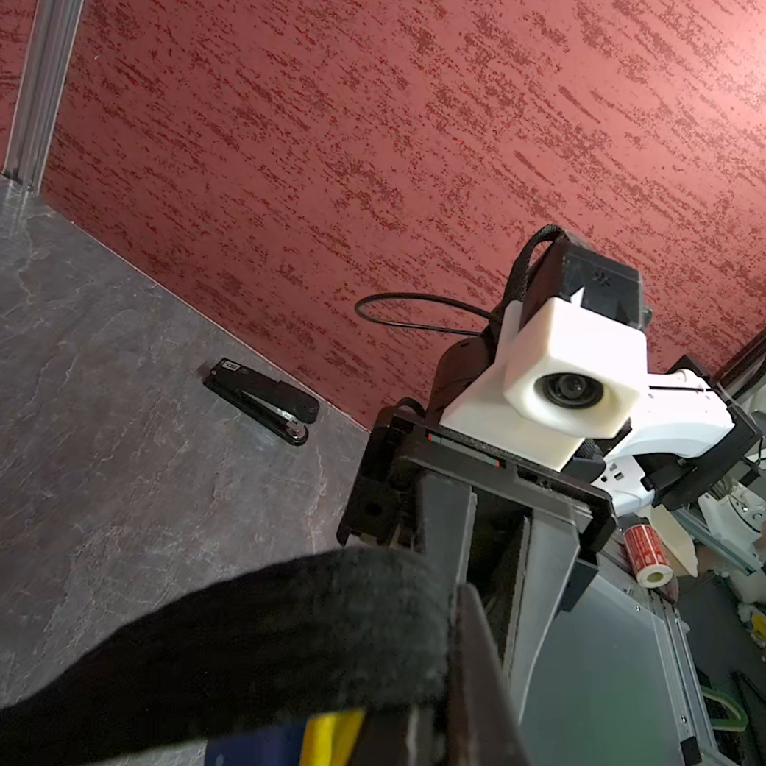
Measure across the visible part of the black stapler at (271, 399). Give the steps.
True span ≈ 13.9 cm
Endpoints: (216, 363), (307, 424)
Span in pixels = √((307 - 216)² + (424 - 363)²) = 110 px
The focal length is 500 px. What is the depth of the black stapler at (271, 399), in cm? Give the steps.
Distance from the camera = focal length · true span / span in pixels = 500 · 13.9 / 110 = 63.2 cm
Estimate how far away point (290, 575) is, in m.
0.080
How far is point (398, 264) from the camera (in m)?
0.728
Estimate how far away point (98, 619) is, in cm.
42.0
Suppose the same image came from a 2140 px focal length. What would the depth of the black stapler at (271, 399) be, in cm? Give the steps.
Distance from the camera = focal length · true span / span in pixels = 2140 · 13.9 / 110 = 270.4 cm
